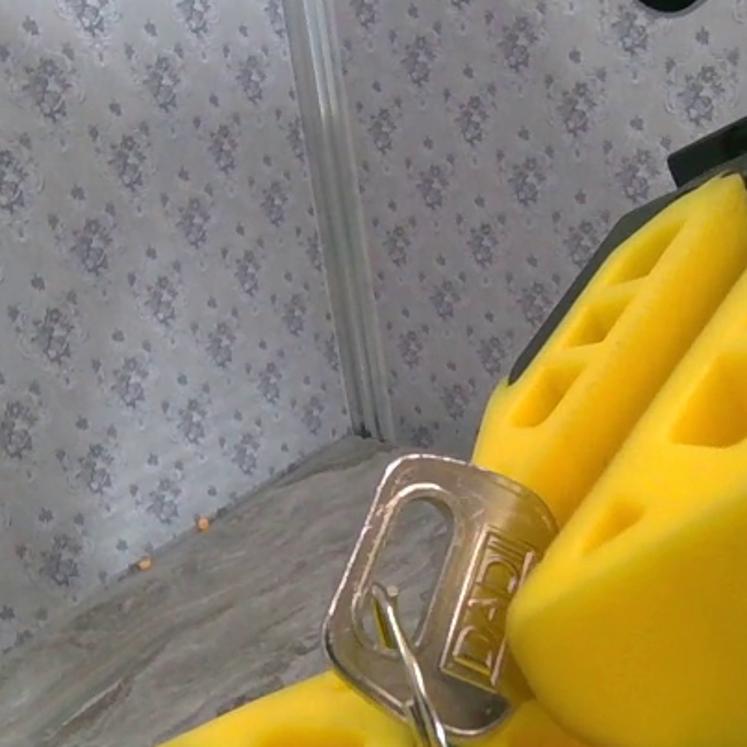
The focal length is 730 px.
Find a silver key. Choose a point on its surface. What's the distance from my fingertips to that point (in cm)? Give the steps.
Where the fingertips would meet: at (434, 690), depth: about 9.3 cm
Silver key: at (503, 527), depth: about 7.5 cm
Forward = object depth - fingertip depth = 7.5 - 9.3 = -1.8 cm
Right of the fingertips: about 0.7 cm
Down from the fingertips: about -2.4 cm
Straight-line distance = sqrt(forward^2 + right^2 + down^2) = sqrt((-1.8)^2 + 0.7^2 + (-2.4)^2) = 3.1 cm
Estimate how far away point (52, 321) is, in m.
0.628
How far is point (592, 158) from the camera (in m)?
0.706
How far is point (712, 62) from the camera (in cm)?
61.9
